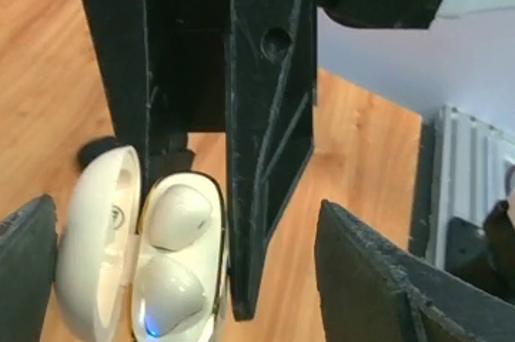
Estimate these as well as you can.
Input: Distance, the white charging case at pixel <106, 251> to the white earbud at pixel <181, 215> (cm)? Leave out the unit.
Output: 2.1
